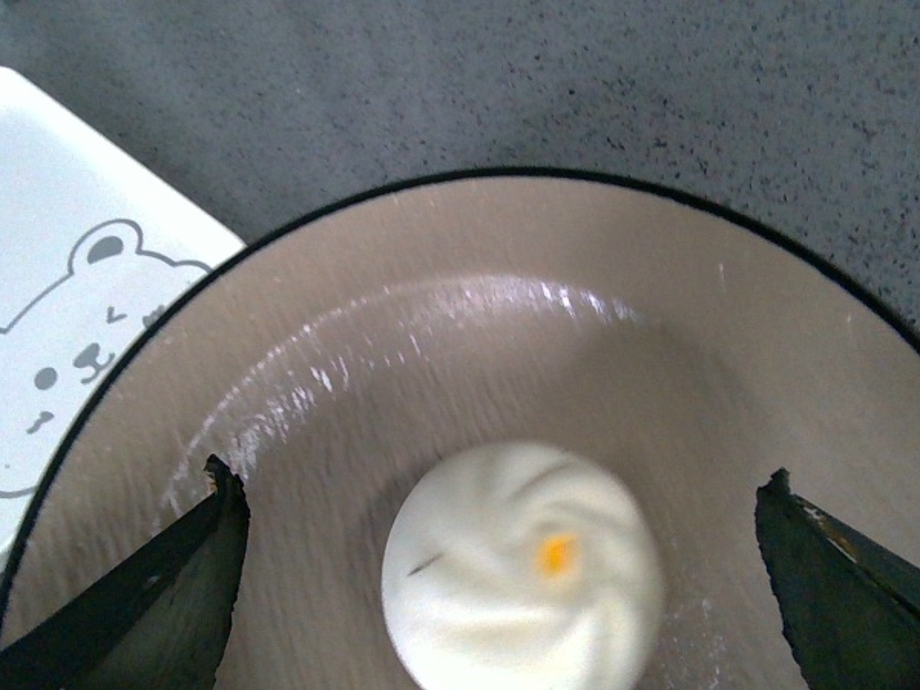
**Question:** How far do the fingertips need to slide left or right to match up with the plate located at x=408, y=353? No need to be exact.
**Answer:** 0.02 metres to the left

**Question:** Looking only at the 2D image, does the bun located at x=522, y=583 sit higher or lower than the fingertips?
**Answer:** lower

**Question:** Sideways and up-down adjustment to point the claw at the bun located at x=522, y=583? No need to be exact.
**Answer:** 0.01 metres to the right, then 0.02 metres down

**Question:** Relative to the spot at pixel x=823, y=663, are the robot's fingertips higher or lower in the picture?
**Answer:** higher

